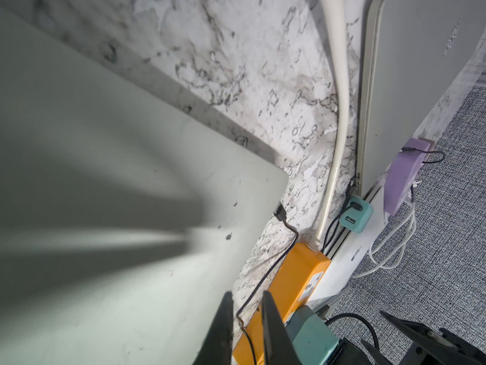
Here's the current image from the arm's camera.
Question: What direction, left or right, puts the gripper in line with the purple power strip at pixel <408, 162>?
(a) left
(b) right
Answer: b

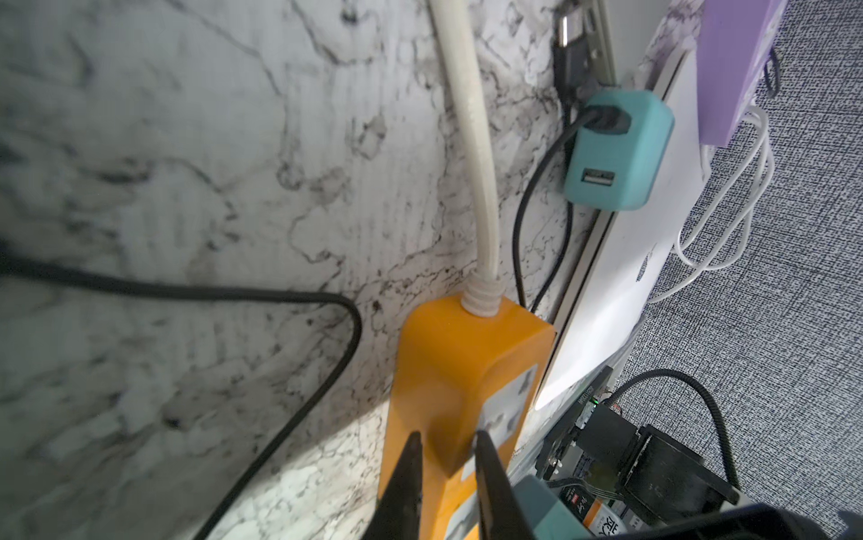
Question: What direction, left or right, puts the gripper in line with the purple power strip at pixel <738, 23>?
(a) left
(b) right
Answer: b

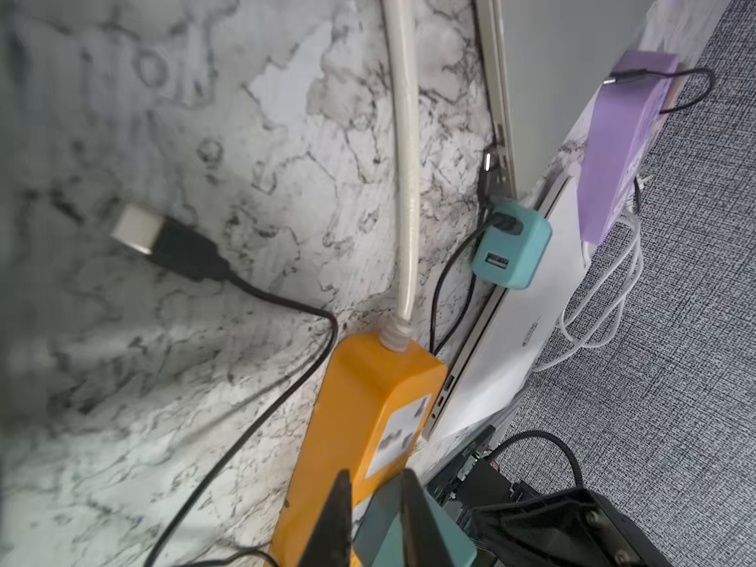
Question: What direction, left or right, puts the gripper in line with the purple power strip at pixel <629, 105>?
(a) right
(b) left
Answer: a

